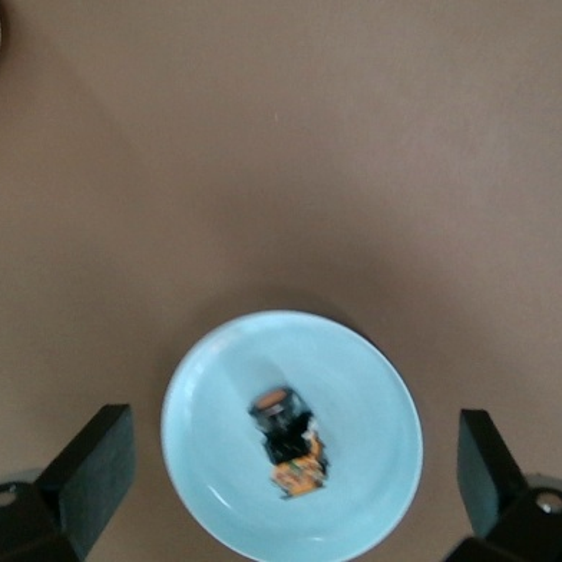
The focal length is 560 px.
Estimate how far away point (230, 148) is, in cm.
39.9
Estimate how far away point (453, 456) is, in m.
0.392
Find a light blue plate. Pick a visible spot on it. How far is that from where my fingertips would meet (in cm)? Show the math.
Where the fingertips would meet: pixel (301, 422), depth ≈ 16.4 cm
Light blue plate: pixel (349, 383), depth ≈ 39.4 cm
Ahead = object depth - fingertip depth = 39.4 - 16.4 = 23.0 cm
Right of the fingertips ≈ 1.9 cm
Down from the fingertips ≈ 5.6 cm
Straight-line distance = √(ahead² + right² + down²) = √(23.0² + 1.9² + 5.6²) = 23.7 cm
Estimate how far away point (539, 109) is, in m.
0.371
